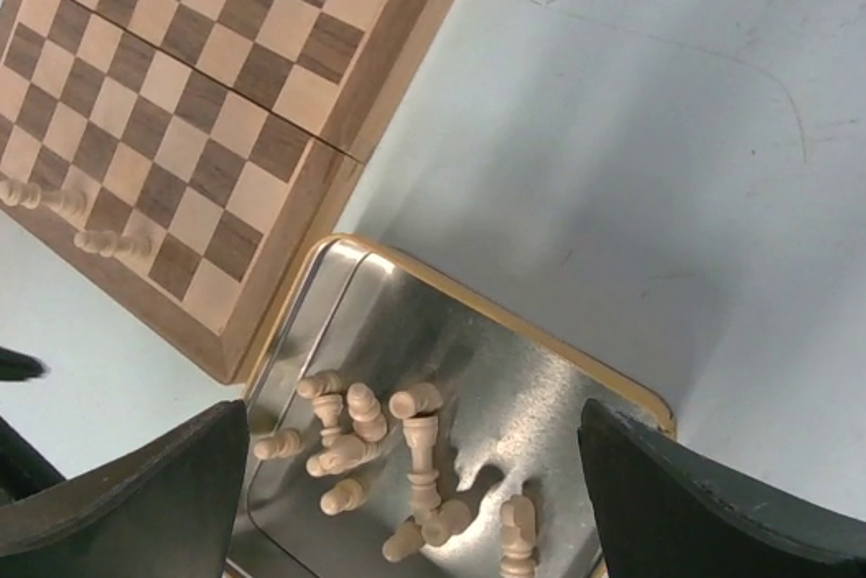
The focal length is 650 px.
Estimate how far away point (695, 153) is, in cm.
28.8
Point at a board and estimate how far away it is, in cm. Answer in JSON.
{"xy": [185, 165], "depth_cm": 36.6}
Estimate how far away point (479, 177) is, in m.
0.326
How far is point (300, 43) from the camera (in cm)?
33.6
